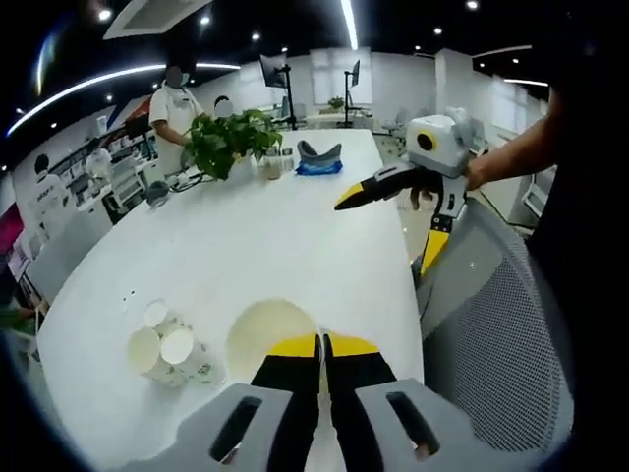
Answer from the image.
**Tell me the distance from the viewpoint to the counter at (256, 245).**
45.4cm

**i need the depth for the surface at (361, 93)**
450.0cm

**Give the depth of the surface at (310, 249) relative to the camera.**
43.2cm

**Is the surface at (357, 98) or is the surface at (309, 346) the farther one from the camera?**
the surface at (357, 98)

**Out of the surface at (333, 360) and the surface at (241, 171), which is closer in?**
the surface at (333, 360)

**camera to the surface at (281, 250) distance pls**
43.6cm

**Say how far the surface at (309, 346) is from the counter at (256, 245).**
39.1cm

